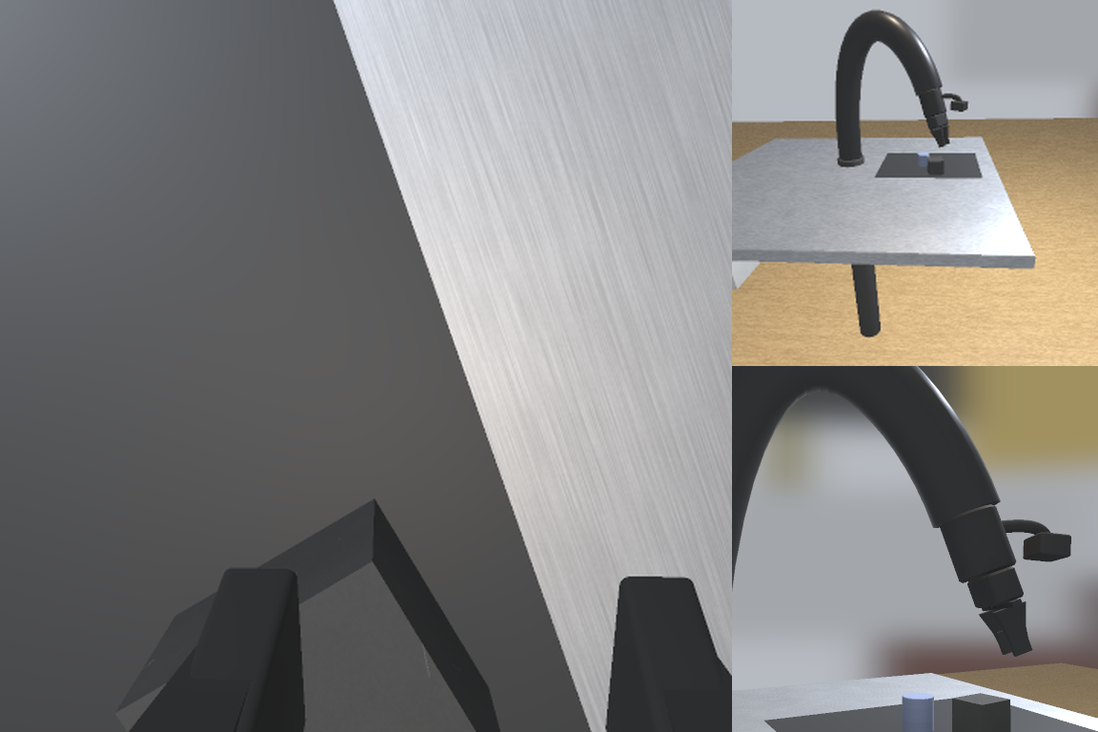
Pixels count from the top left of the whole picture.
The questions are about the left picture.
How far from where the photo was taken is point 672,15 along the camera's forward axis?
0.186 metres

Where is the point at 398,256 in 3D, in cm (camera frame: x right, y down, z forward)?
(0.6, -2.0, 19.0)

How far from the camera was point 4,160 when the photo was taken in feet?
0.624

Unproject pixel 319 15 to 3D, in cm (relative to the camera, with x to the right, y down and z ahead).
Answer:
(-0.8, -6.4, 18.7)

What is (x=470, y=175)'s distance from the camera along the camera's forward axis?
0.189 meters

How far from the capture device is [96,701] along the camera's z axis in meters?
0.198

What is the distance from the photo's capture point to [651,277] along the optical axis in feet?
0.625

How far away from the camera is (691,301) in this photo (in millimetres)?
191

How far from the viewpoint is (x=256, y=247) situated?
0.191 meters

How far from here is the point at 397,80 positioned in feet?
0.618

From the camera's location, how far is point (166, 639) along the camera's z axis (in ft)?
0.593

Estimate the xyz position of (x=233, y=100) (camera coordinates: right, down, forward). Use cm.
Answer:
(-2.4, -4.9, 18.9)

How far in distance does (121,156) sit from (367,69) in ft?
0.156
